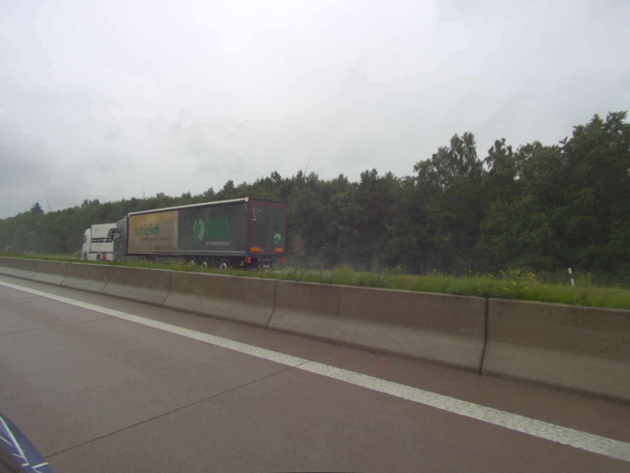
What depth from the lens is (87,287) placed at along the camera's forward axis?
12.0 m

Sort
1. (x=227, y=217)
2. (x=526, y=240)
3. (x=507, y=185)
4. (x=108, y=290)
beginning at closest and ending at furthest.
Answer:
(x=108, y=290) → (x=227, y=217) → (x=526, y=240) → (x=507, y=185)

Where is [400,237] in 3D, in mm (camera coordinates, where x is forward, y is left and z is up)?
(50946, -11165, -184)

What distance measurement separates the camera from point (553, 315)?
13.0 feet

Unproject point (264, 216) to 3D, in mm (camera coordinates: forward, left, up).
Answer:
(18518, 2355, 919)

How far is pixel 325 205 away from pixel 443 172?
39.2m

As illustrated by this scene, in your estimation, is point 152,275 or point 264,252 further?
point 264,252

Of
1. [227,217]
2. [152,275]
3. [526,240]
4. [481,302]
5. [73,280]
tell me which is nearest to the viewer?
[481,302]

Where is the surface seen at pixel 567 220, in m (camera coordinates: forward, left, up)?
(39.26, -25.44, 1.58)

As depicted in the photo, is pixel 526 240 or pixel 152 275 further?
pixel 526 240

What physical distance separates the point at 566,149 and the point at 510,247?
10990 millimetres

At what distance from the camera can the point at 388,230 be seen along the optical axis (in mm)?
51428

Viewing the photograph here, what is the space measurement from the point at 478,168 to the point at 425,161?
724 centimetres

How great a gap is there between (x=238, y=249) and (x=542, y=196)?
123 feet

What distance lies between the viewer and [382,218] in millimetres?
55025

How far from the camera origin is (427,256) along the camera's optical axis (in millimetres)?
52398

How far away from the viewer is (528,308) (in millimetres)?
4187

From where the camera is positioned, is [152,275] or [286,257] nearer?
[152,275]

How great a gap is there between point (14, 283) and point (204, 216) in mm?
9170

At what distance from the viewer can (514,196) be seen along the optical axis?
44.6 m

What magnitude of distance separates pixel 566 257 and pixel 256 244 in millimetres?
34734

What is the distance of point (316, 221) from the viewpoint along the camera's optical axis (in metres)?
19.5

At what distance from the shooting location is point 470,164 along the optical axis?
5412 cm
